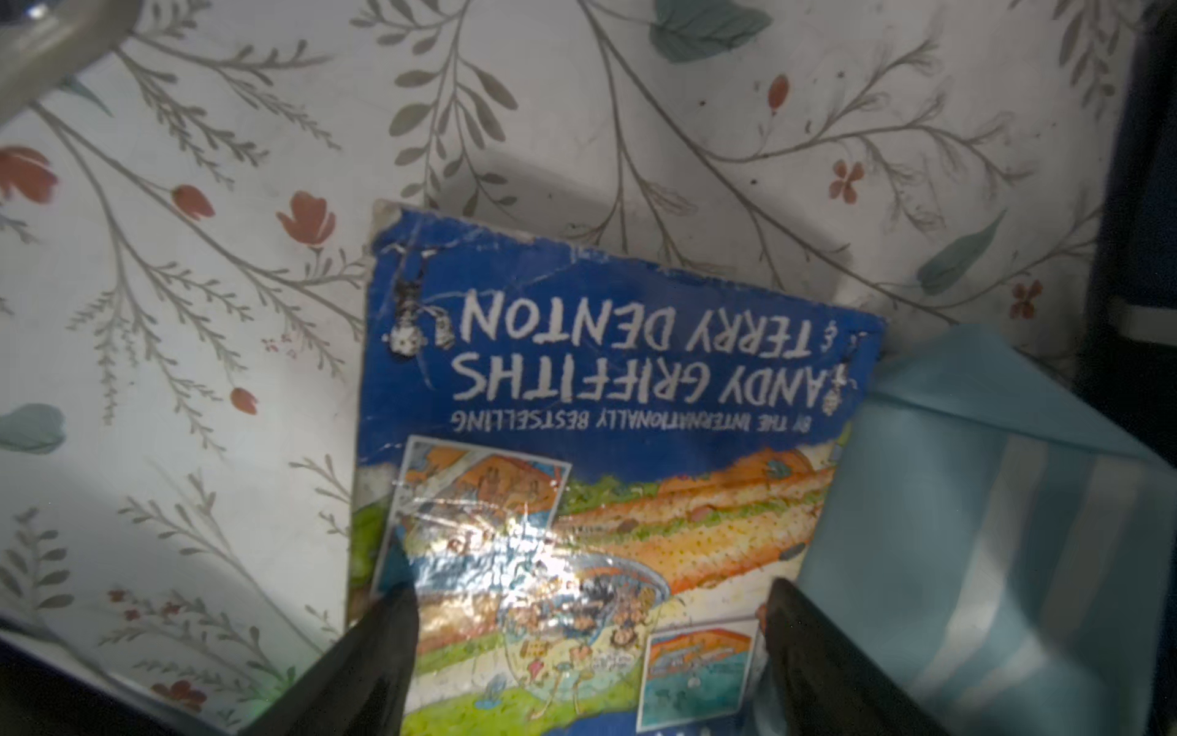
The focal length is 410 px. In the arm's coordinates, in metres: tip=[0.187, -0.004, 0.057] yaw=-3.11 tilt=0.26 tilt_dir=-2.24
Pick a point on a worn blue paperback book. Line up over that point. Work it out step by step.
Worn blue paperback book: at (605, 413)
Going straight down, the gripper lands at: (575, 557)
Error right in the picture ~ 0.007 m
Error up in the picture ~ 0.038 m
Picture right, in the arm's axes = (cos(yaw), sin(yaw)) = (cos(-3.11), sin(-3.11)) = (-1.000, -0.032)
Picture up, in the arm's axes = (-sin(yaw), cos(yaw)) = (0.032, -1.000)
Move = error right * picture right + error up * picture up = 0.007 * (-1.000, -0.032) + 0.038 * (0.032, -1.000) = (-0.006, -0.038) m
Target = tip + move = (0.187, -0.004) + (-0.006, -0.038) = (0.181, -0.042) m
Length of the move = sqrt((-0.006)**2 + (-0.038)**2) = 0.038 m
Lined up already (within 0.02 m)? 0.038 >= 0.02, so no
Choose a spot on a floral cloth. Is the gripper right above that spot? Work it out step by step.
Floral cloth: at (192, 319)
Going straight down, the gripper lands at: (575, 557)
Error right in the picture ~ -0.093 m
Error up in the picture ~ 0.058 m
Picture right, in the arm's axes = (cos(yaw), sin(yaw)) = (cos(-3.11), sin(-3.11)) = (-1.000, -0.032)
Picture up, in the arm's axes = (-sin(yaw), cos(yaw)) = (0.032, -1.000)
Move = error right * picture right + error up * picture up = -0.093 * (-1.000, -0.032) + 0.058 * (0.032, -1.000) = (0.095, -0.055) m
Target = tip + move = (0.187, -0.004) + (0.095, -0.055) = (0.282, -0.059) m
Length of the move = sqrt(0.095**2 + (-0.055)**2) = 0.110 m
Lined up (within 0.02 m)? 0.110 >= 0.02, so no
